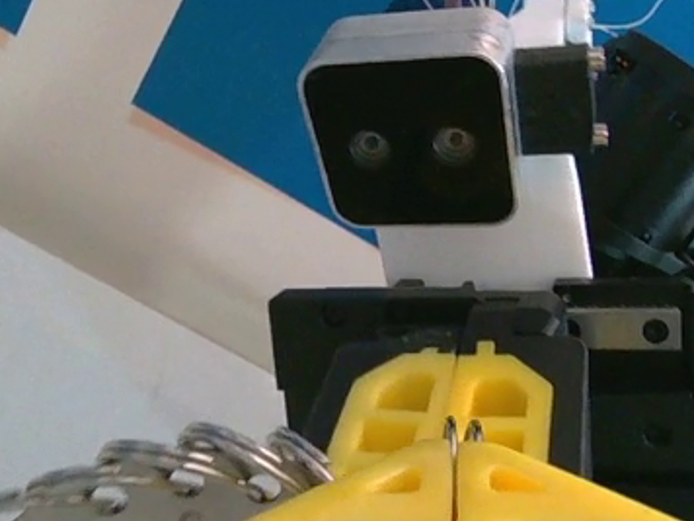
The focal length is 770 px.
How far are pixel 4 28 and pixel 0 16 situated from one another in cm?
1.0

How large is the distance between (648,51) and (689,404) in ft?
0.37

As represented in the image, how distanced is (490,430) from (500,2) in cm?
54.5

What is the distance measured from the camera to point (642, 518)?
70 mm

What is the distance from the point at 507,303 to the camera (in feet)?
0.55

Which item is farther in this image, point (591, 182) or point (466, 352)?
point (591, 182)

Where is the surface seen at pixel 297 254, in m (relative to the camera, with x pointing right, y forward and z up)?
(-0.044, 0.722, 0.007)

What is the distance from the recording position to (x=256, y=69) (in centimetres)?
66.4

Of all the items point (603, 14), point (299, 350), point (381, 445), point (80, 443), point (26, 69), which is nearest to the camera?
point (381, 445)

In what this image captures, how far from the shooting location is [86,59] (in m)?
0.68

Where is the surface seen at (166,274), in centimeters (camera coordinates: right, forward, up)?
(-16.6, 74.7, -1.1)

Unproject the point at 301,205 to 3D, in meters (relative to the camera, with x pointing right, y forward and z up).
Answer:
(-0.040, 0.704, 0.050)

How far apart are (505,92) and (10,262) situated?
581mm

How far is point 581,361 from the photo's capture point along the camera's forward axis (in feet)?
0.47

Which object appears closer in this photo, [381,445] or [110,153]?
[381,445]

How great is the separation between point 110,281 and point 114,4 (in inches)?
10.07

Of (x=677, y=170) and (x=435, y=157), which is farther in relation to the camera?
(x=677, y=170)

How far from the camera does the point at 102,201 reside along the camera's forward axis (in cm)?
73.0

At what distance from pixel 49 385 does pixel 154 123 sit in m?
0.25

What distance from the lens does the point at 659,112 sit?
0.22m

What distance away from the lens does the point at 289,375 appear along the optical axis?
0.19m

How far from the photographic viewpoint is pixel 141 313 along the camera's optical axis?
67.5 centimetres

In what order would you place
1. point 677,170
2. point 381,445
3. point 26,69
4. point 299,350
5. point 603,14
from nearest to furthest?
point 381,445
point 299,350
point 677,170
point 603,14
point 26,69
